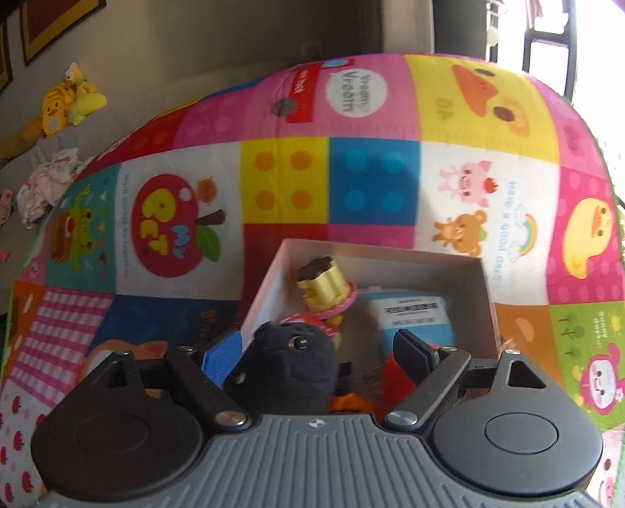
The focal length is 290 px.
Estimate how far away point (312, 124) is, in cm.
29.5
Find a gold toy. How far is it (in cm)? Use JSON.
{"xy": [324, 285], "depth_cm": 26.3}
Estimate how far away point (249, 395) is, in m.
0.167
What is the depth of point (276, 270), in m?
0.267
